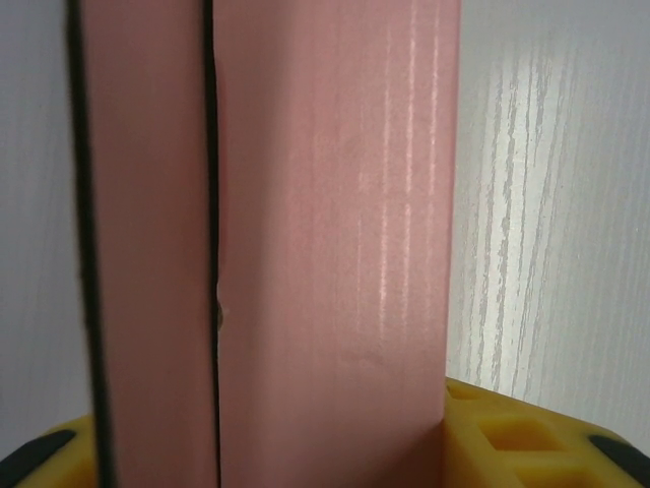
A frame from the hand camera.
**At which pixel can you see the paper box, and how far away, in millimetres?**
<335, 254>, 65 millimetres

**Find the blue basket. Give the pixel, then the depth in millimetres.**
No blue basket in this image

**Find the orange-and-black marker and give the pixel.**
No orange-and-black marker in view

